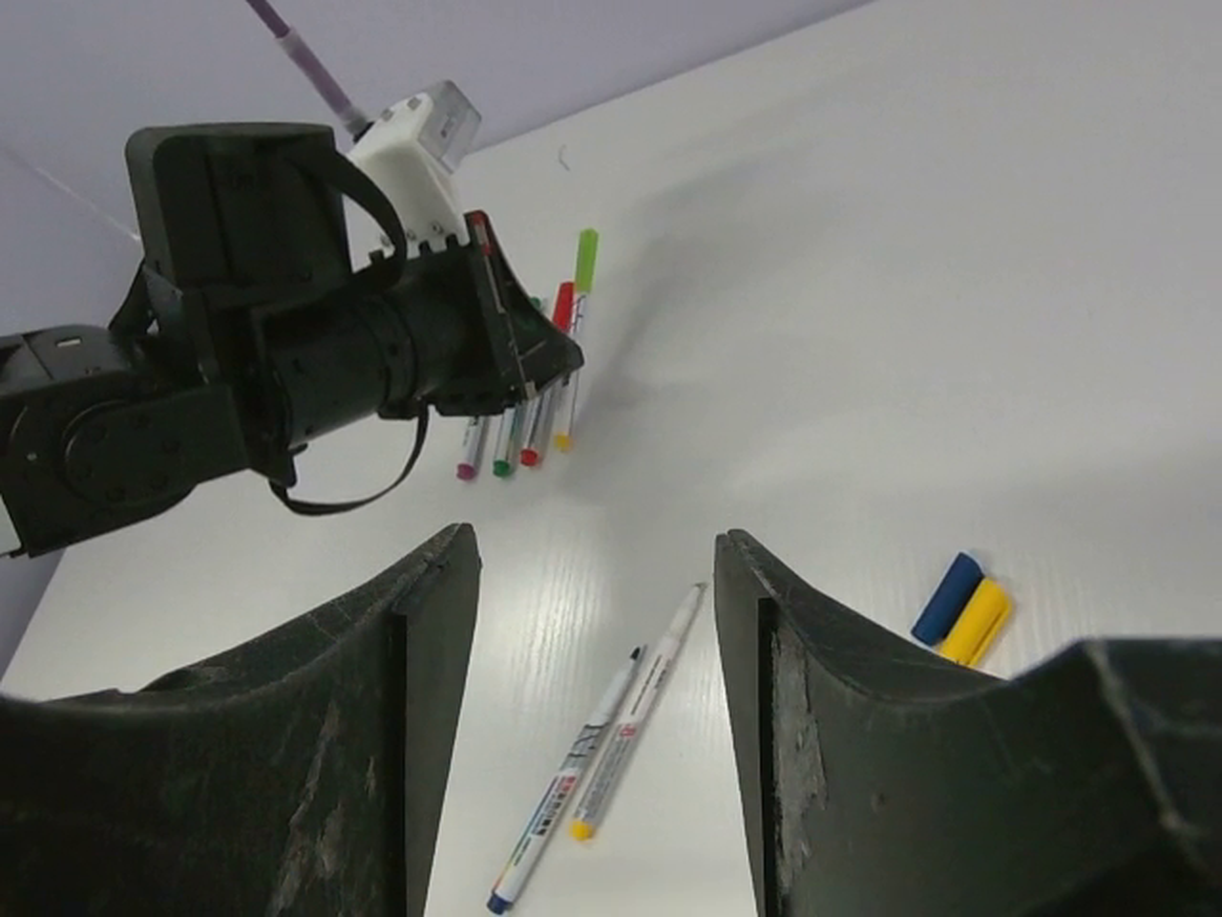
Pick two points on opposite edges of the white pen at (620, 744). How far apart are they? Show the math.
True size ≈ 12.8 cm
Opposite edges: (577, 838), (695, 586)
Apparent size = sqrt((695 - 577)^2 + (838 - 586)^2) = 278 px
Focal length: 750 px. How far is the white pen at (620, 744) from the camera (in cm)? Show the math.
Distance from the camera = focal length * true size / apparent size = 750 * 12.8 / 278 = 34.5 cm
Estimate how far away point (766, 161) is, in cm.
51.3
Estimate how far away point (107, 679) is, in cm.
55.2
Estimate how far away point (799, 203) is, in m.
0.48
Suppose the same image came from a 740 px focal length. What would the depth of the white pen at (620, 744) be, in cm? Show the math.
Distance from the camera = focal length * true size / apparent size = 740 * 12.8 / 278 = 34.1 cm
